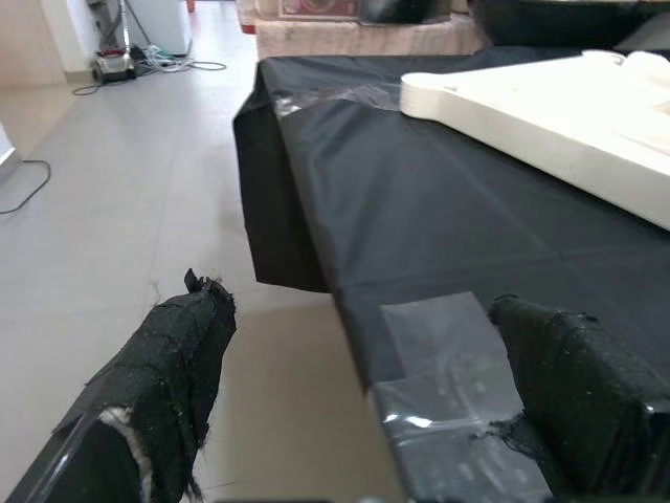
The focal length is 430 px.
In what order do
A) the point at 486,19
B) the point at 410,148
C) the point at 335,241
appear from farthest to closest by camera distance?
the point at 486,19, the point at 410,148, the point at 335,241

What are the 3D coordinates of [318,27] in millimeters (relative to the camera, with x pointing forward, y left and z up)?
(880, 45, 462)

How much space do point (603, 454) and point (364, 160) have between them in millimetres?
305

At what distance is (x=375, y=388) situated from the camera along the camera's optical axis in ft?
0.571

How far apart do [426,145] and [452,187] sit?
0.078m

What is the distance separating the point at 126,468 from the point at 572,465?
0.237ft

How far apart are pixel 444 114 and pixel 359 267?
250 mm

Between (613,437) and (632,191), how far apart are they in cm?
29.5

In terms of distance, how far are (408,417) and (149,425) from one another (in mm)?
119

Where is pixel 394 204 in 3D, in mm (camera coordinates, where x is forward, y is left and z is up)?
(295, -37, 32)

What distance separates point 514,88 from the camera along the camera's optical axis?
464 mm

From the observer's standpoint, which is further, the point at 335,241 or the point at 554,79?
the point at 554,79

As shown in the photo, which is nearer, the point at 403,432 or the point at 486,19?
the point at 403,432

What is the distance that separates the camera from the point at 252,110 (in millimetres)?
673

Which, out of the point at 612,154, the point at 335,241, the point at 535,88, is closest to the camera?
the point at 335,241

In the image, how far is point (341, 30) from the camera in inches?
35.08

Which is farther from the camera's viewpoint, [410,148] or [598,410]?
[410,148]

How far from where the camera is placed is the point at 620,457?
6.3cm

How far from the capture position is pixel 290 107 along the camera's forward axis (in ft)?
1.467

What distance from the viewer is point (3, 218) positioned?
4.378ft

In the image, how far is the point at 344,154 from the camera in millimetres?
359

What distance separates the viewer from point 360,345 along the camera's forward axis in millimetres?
195

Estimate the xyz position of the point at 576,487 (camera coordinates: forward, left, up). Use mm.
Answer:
(72, -40, -40)
